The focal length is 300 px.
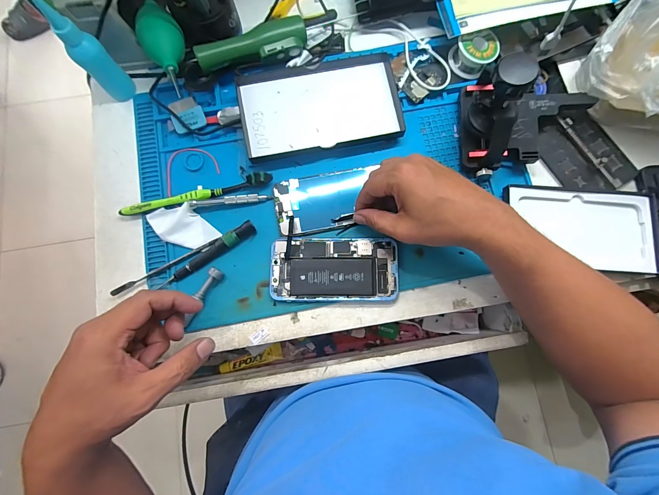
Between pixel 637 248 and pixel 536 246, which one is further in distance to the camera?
pixel 637 248

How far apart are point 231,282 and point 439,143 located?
1.031 ft

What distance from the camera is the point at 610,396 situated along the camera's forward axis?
265 millimetres

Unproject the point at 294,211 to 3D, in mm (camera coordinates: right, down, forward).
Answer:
(-43, -44, 372)

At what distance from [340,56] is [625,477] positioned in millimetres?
509

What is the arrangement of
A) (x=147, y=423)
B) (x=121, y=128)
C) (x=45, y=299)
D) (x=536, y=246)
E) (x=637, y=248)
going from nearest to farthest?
(x=536, y=246), (x=637, y=248), (x=121, y=128), (x=147, y=423), (x=45, y=299)

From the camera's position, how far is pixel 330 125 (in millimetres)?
386

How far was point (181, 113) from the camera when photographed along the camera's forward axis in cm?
39.2

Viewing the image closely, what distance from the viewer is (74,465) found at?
0.775 feet

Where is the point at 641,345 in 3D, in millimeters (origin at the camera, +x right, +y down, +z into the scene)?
(266, 83, 251)

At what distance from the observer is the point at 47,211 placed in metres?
1.330

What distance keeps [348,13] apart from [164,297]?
1.469 ft

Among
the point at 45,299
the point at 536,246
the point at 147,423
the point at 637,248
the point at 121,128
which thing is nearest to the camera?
the point at 536,246

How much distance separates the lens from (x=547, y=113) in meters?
0.365

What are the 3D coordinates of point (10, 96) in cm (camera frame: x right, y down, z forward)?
(-130.5, -61.7, 128.8)

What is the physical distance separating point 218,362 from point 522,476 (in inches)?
15.11

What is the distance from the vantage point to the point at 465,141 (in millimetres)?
369

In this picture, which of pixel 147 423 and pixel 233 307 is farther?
pixel 147 423

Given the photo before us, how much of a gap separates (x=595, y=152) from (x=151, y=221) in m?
0.560

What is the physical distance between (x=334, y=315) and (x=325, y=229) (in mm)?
103

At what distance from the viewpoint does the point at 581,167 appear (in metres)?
0.376

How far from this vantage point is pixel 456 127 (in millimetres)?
395

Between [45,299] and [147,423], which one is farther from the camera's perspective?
[45,299]
